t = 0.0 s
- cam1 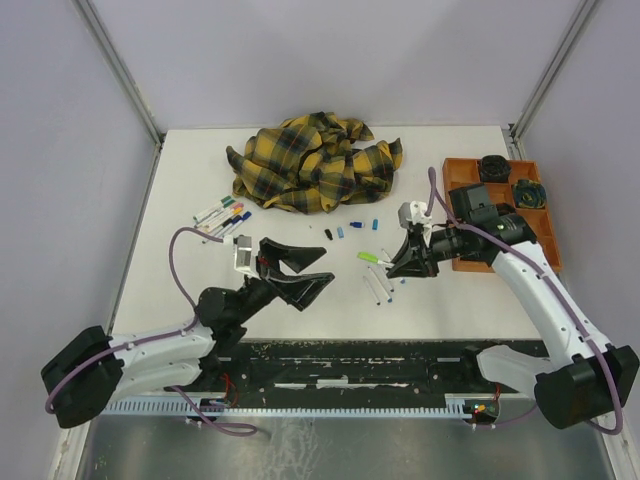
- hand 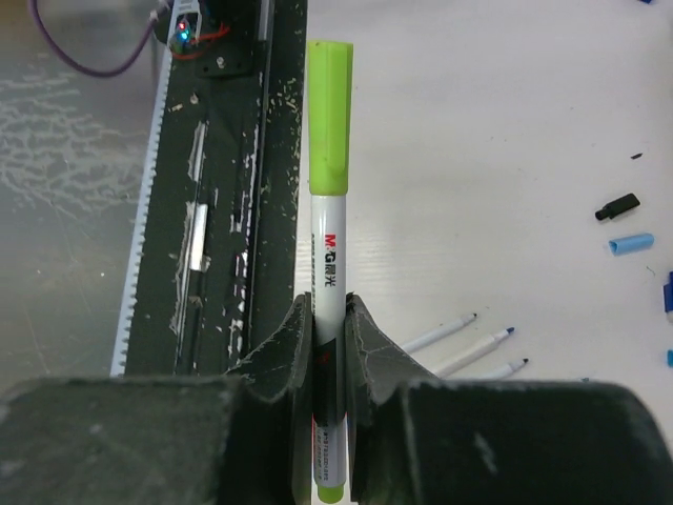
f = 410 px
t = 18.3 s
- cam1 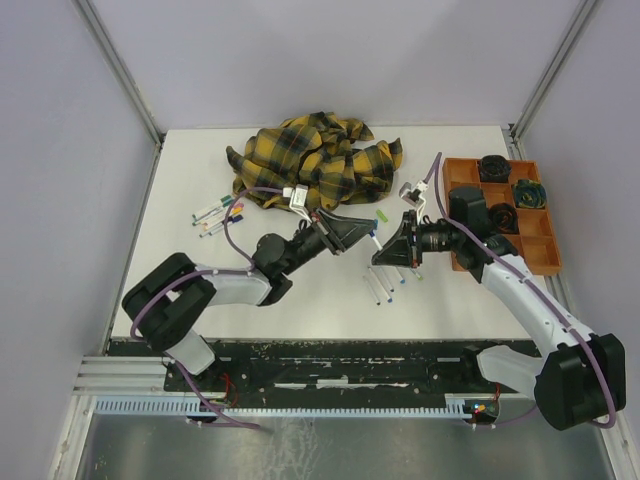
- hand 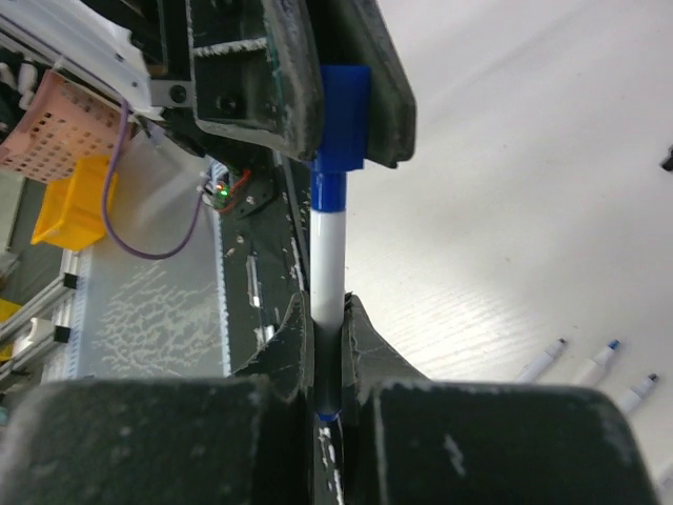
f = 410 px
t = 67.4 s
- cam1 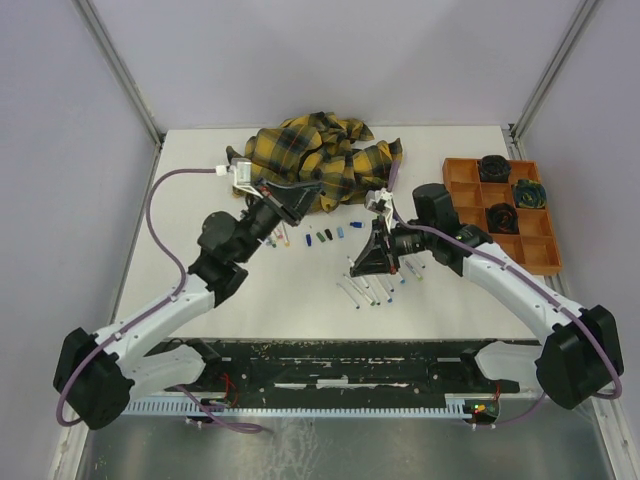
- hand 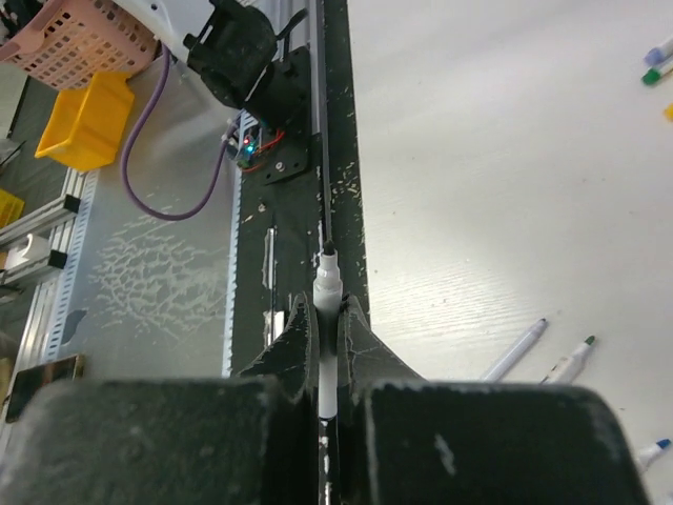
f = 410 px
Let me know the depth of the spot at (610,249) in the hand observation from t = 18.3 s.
Relative to the camera, the spot at (610,249) in the hand observation from t = 18.3 s sits at a depth of 0.29 meters.
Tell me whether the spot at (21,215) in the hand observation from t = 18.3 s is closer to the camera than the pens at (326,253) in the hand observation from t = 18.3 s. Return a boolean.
false
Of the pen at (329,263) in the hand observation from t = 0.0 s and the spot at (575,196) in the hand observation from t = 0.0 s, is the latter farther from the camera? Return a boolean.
true
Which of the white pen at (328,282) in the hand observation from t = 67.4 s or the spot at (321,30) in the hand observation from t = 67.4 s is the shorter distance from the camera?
Between the spot at (321,30) in the hand observation from t = 67.4 s and the white pen at (328,282) in the hand observation from t = 67.4 s, the nearer to the camera turns out to be the white pen at (328,282) in the hand observation from t = 67.4 s.
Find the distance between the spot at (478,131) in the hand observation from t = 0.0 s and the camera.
The spot at (478,131) in the hand observation from t = 0.0 s is at a depth of 0.40 meters.
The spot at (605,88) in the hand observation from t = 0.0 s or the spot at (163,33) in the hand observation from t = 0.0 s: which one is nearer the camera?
Between the spot at (605,88) in the hand observation from t = 0.0 s and the spot at (163,33) in the hand observation from t = 0.0 s, the one more in the foreground is the spot at (605,88) in the hand observation from t = 0.0 s.
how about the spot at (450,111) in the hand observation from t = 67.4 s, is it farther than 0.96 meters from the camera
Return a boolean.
false
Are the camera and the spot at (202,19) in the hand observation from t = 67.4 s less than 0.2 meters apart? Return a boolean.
false
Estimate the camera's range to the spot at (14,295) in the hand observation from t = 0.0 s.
The spot at (14,295) in the hand observation from t = 0.0 s appears at a camera distance of 0.42 meters.
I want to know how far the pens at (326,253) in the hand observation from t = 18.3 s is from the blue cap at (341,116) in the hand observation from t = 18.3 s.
distance from the pens at (326,253) in the hand observation from t = 18.3 s to the blue cap at (341,116) in the hand observation from t = 18.3 s is roughly 0.03 meters
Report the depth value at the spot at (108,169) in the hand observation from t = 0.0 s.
The distance from the camera to the spot at (108,169) in the hand observation from t = 0.0 s comes out to 0.45 meters.
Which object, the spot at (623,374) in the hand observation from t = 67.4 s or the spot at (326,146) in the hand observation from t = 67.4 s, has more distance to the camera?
Of the spot at (623,374) in the hand observation from t = 67.4 s and the spot at (326,146) in the hand observation from t = 67.4 s, the more remote from the camera is the spot at (326,146) in the hand observation from t = 67.4 s.
